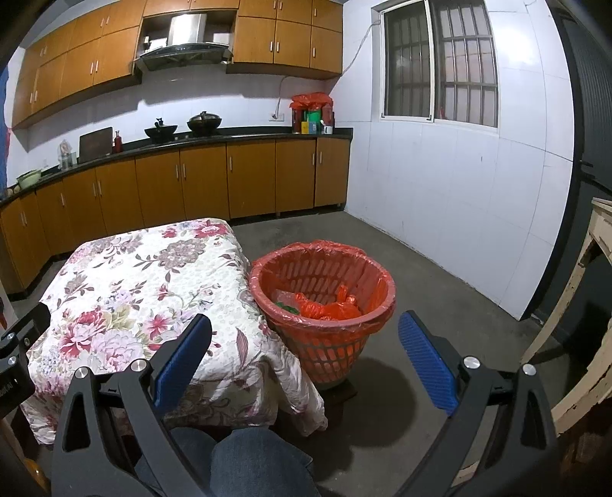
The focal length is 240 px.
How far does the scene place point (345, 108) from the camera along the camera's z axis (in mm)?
2037

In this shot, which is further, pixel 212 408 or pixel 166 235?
pixel 166 235

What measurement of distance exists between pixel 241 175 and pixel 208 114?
62.3 centimetres

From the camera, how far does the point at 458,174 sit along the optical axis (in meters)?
1.199

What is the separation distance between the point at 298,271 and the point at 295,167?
1.615m

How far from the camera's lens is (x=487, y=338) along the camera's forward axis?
83.6 centimetres

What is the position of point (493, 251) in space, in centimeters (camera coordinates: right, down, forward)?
(110.4, 1.7, 105.9)

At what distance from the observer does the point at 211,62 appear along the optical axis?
64.01 inches

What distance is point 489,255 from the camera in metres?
1.088

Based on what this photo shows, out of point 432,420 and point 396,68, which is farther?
point 396,68

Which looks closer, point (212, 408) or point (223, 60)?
point (212, 408)

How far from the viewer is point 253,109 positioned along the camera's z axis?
207.6 cm

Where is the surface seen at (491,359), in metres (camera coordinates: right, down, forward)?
(0.835, 0.500, 0.718)

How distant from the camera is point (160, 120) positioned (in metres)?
1.488

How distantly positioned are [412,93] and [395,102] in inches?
8.30

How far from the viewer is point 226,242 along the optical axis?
582 millimetres

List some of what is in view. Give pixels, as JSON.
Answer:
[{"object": "barred window", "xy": [440, 65]}, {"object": "orange trash basket", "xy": [325, 306]}]

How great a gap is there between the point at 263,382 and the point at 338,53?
8.801 feet
